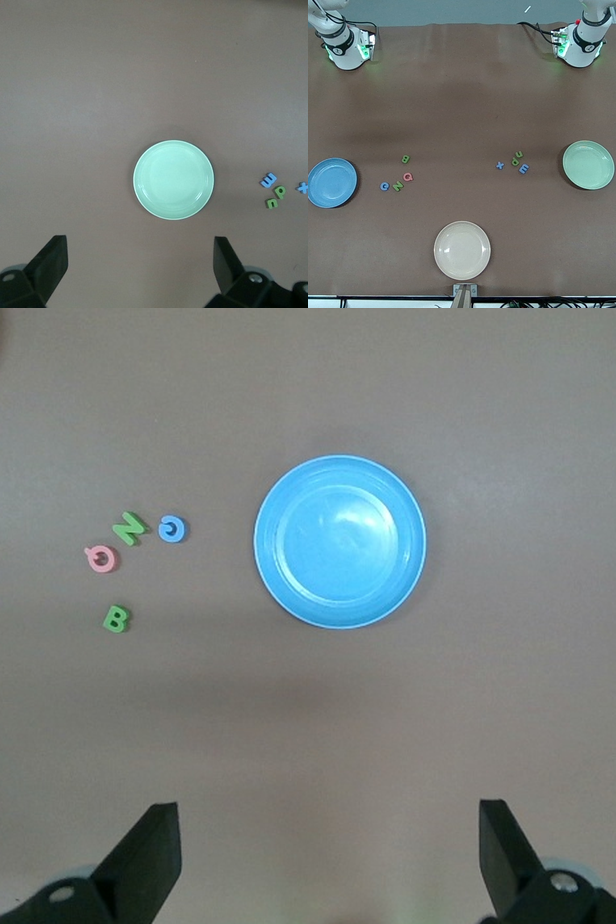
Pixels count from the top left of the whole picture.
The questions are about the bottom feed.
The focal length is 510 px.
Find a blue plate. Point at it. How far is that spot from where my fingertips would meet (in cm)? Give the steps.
Where the fingertips would meet: at (329, 811), depth ≈ 16.4 cm
Blue plate: at (339, 540), depth ≈ 60.3 cm
Forward = object depth - fingertip depth = 60.3 - 16.4 = 43.9 cm
Right of the fingertips ≈ -1.7 cm
Down from the fingertips ≈ -16.1 cm
Total distance = √(forward² + right² + down²) = √(43.9² + (-1.7)² + (-16.1)²) = 46.8 cm
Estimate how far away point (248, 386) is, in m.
0.583
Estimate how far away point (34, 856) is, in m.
0.684
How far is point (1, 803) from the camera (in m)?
0.672
